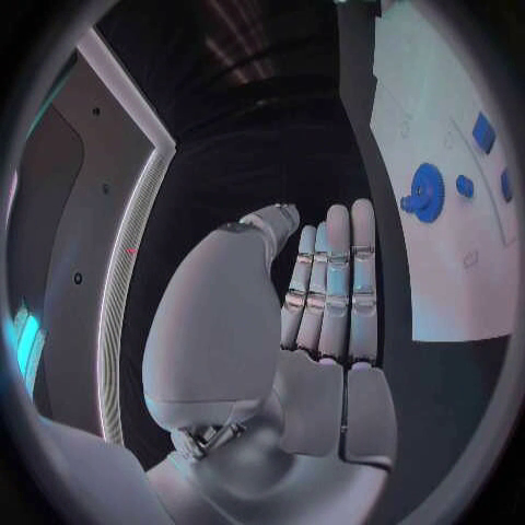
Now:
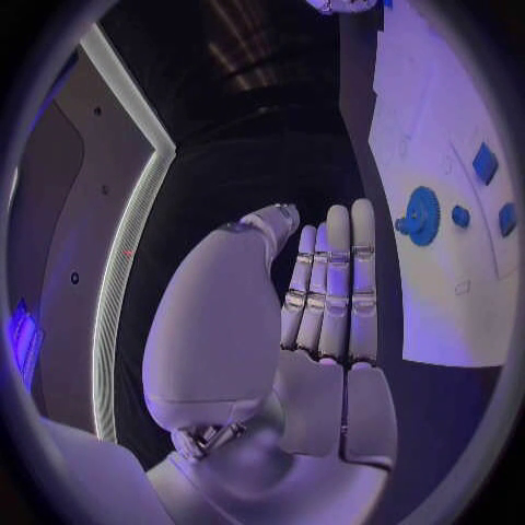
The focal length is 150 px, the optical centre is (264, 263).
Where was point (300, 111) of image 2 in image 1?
[299, 102]
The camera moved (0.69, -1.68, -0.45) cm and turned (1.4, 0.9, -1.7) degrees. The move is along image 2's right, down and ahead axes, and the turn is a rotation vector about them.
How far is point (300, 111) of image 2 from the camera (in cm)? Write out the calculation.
Same point in image 1: (299, 102)
Lens distortion: too large to triangulate
Depth by eye ≈ 85.3 cm
